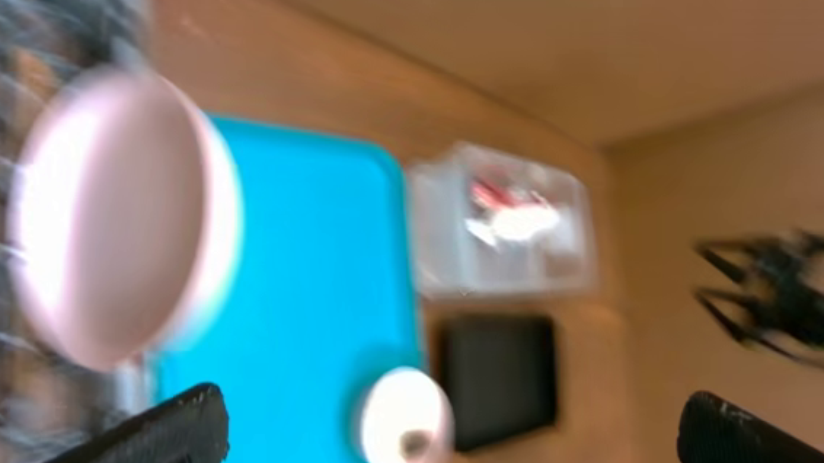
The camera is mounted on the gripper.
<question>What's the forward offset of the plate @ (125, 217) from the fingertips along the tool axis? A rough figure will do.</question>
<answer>The fingertips would draw level with the plate after a forward move of 21 centimeters.</answer>
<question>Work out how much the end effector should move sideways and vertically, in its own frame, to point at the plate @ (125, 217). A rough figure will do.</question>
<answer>The in-plane displacement from the gripper axis to the plate @ (125, 217) amounts to 21 centimeters left and 5 centimeters down.</answer>
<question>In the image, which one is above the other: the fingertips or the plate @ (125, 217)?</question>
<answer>The plate @ (125, 217) appears above the fingertips in the image.</answer>
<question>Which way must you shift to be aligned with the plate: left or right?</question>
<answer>In this image, the plate sits on the gripper's left.</answer>
